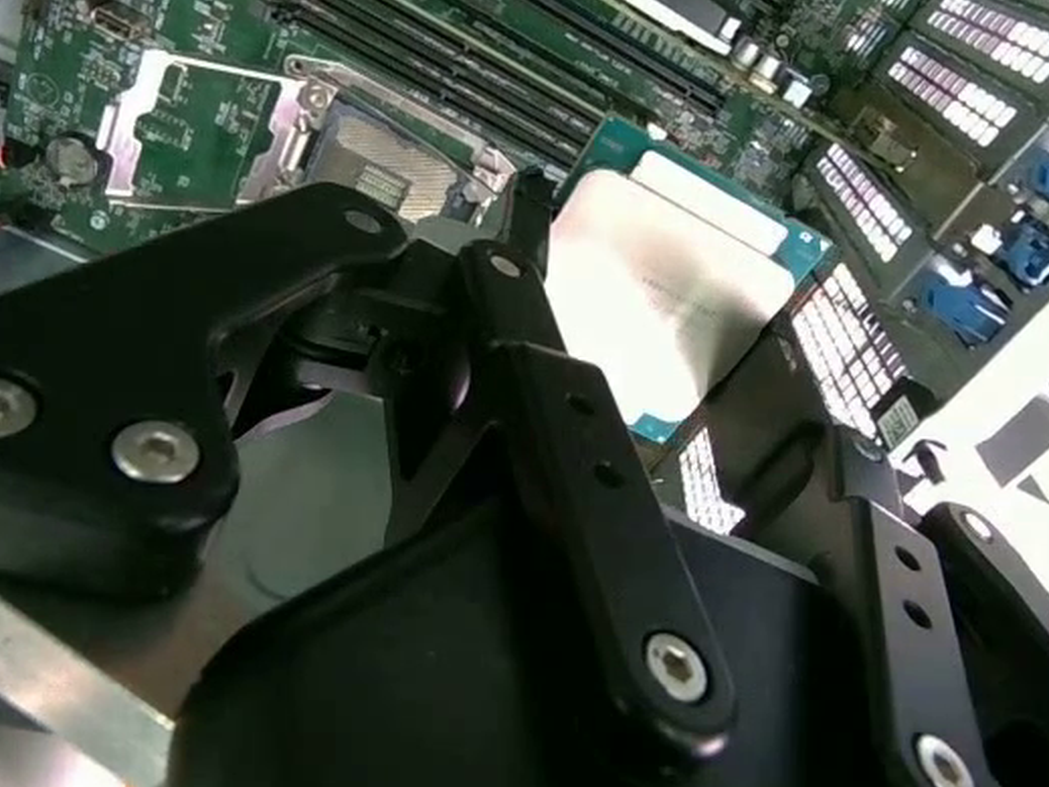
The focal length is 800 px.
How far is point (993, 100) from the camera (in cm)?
22.4
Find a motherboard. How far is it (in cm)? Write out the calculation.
Location: (241, 15)
Opposite edges: (19, 54), (878, 54)
Span in the image = 878 - 19 = 859 px
Real span: about 32.4 cm
Depth = focal length * real span / span in the image = 800 * 32.4 / 859 = 30.2 cm
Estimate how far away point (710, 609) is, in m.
0.081
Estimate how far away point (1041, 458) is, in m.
0.365
